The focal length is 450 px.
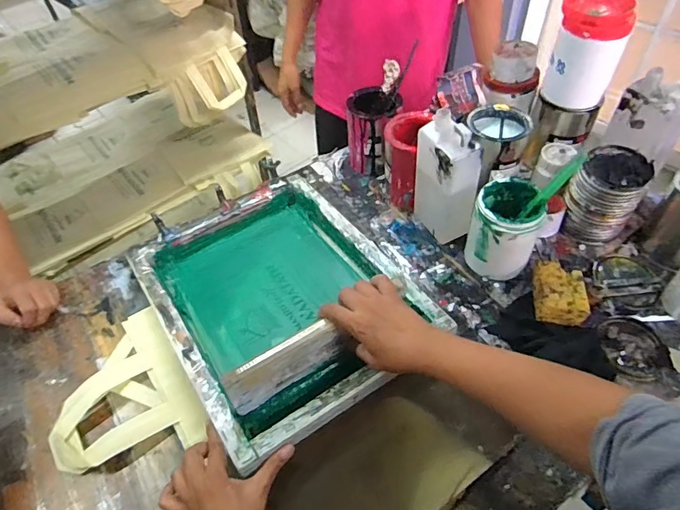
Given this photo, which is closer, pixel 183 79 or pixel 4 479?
pixel 4 479

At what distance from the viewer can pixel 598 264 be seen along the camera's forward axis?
2.493 feet

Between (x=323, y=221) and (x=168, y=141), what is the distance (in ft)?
3.396

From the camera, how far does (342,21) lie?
3.583ft

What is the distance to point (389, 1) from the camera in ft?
3.280

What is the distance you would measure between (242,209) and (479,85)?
509 millimetres

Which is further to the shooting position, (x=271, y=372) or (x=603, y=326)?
(x=603, y=326)

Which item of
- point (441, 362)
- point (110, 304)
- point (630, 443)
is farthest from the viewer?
point (110, 304)

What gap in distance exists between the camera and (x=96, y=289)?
32.40 inches

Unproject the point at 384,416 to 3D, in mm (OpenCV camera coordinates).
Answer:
(74, 269, 751)

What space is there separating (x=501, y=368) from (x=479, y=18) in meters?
0.912

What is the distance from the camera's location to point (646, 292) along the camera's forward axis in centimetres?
71.8

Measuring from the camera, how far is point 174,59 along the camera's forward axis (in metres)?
1.266

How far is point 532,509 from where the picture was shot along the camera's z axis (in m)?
0.547

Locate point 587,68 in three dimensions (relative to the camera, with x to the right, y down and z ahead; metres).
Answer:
(0.413, -0.311, 0.754)

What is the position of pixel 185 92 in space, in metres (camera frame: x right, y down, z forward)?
(-0.451, -0.474, 1.314)

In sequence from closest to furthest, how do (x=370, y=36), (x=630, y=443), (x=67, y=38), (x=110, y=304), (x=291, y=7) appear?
(x=630, y=443)
(x=110, y=304)
(x=370, y=36)
(x=291, y=7)
(x=67, y=38)

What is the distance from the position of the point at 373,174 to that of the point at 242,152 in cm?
77.0

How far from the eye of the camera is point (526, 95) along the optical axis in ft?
2.773

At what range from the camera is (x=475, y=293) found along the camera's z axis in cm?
75.7

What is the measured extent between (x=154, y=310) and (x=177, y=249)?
0.460 feet

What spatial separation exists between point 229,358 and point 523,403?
422 millimetres

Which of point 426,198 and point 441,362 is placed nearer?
point 441,362
